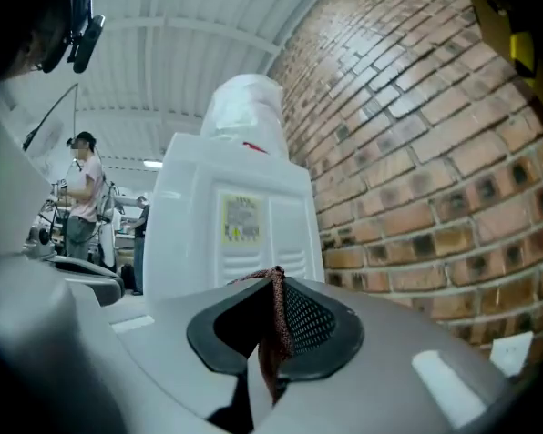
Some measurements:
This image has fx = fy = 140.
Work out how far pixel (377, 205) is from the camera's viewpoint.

27.1 cm

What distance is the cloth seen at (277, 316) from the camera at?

10.1 cm

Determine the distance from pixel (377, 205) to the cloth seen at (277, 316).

31.7 cm

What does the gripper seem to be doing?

It seems to be holding a dark reddish-brown piece of fabric or knitted material.

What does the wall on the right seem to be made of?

Bricks.

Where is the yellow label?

The yellow label is on the front of the large white appliance-like object.

